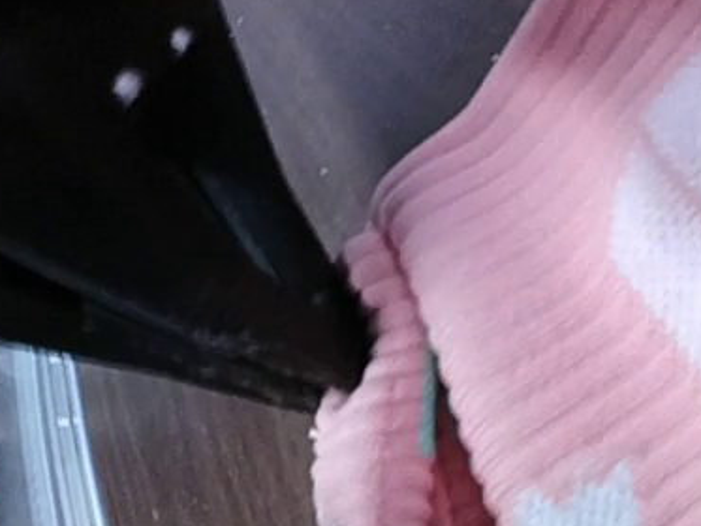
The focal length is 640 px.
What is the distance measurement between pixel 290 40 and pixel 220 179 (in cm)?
8.1

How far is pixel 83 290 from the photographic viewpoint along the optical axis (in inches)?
2.85

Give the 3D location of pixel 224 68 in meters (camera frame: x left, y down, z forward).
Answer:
(0.021, -0.032, 0.101)

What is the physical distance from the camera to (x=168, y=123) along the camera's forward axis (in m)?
0.103

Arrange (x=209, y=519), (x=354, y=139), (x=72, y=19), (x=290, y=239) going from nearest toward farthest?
1. (x=72, y=19)
2. (x=290, y=239)
3. (x=354, y=139)
4. (x=209, y=519)

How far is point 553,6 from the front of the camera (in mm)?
96

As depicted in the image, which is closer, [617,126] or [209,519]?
[617,126]

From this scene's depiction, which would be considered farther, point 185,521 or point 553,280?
point 185,521

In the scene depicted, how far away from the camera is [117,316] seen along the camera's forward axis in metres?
0.083

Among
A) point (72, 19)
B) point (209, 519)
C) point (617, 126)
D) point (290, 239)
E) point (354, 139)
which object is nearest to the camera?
point (72, 19)

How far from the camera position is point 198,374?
9.2cm

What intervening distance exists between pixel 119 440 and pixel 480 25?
209 millimetres

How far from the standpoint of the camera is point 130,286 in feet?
0.242

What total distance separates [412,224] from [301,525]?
7.6 centimetres

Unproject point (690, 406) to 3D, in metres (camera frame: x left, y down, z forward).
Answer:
(-0.043, 0.018, 0.071)

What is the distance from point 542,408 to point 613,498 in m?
0.016

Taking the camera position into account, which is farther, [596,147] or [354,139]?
[354,139]

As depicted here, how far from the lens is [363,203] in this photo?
13.6 centimetres

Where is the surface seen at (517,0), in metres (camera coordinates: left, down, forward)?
(-0.031, -0.048, 0.108)

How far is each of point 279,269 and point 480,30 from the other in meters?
0.059

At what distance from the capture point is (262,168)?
10.5cm

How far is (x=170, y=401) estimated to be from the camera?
204 millimetres
